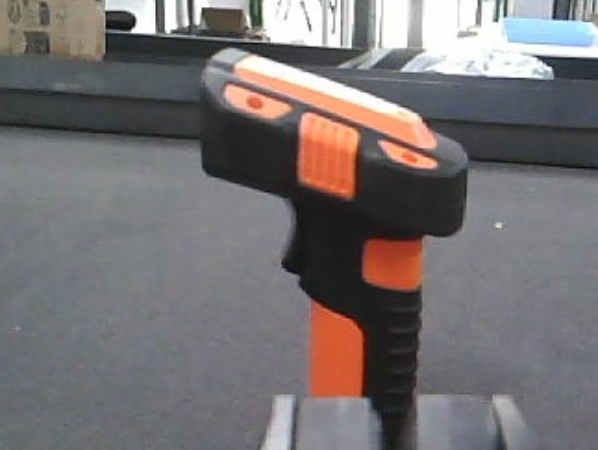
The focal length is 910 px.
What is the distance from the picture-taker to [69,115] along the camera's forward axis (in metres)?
1.038

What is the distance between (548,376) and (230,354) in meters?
0.176

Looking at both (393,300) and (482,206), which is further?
(482,206)

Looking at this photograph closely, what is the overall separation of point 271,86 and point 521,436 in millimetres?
247

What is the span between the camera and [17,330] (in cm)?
55.2

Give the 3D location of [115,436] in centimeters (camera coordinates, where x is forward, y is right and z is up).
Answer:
(44.0, -8.4, -9.8)

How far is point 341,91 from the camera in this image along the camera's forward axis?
0.350 meters

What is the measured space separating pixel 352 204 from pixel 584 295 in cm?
31.7

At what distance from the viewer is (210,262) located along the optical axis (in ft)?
2.157

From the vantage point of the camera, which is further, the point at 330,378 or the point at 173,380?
the point at 173,380

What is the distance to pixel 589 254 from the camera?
667 millimetres

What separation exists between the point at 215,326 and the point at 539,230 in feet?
0.980

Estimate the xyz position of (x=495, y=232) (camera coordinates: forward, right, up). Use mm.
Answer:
(716, 155, -6)

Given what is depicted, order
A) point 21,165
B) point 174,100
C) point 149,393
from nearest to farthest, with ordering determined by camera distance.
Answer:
1. point 149,393
2. point 21,165
3. point 174,100

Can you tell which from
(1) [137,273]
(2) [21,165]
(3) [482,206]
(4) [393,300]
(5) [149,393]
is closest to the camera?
(4) [393,300]

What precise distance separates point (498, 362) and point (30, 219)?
1.342ft

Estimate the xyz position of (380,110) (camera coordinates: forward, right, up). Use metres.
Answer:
(0.347, 0.031, 0.044)

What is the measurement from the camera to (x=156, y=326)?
1.822 feet

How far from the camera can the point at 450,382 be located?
48.6cm

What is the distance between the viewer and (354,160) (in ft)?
1.076

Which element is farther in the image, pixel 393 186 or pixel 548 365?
pixel 548 365

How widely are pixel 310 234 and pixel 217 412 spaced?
14.1 cm

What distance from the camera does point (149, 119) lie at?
1015 mm
